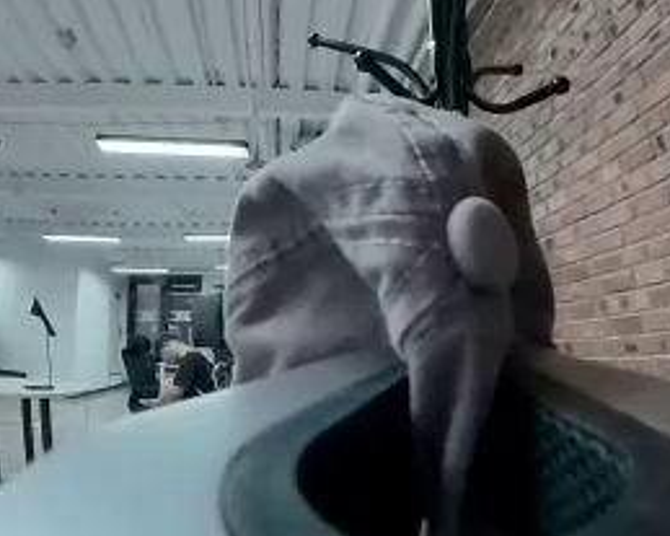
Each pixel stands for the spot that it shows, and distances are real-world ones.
How far apart, point to point, are the spot at pixel <301, 60> and the spot at pixel <177, 172>? Tell me briefly.
Straight line: 1.60 meters.
How far does the spot at pixel <510, 34> sit from the spot at pixel <254, 122>? Tell me briefly.
Estimated: 2.47 meters.
Quick one: depth of the spot at pixel <177, 172>? Tell me briefly.
3.56 meters from the camera.
